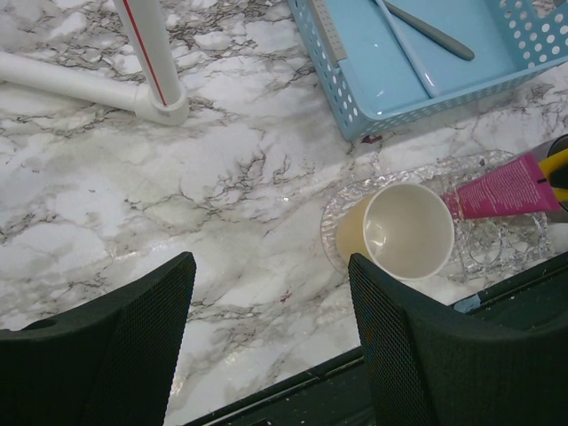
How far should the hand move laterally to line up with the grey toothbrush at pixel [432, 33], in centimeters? 18.8 to the right
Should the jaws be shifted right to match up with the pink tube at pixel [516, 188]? yep
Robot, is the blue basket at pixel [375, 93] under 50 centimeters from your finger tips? yep
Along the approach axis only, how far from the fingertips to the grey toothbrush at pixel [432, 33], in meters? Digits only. 0.368
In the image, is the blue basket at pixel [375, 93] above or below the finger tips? above
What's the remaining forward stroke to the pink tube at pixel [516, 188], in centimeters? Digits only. 10.7
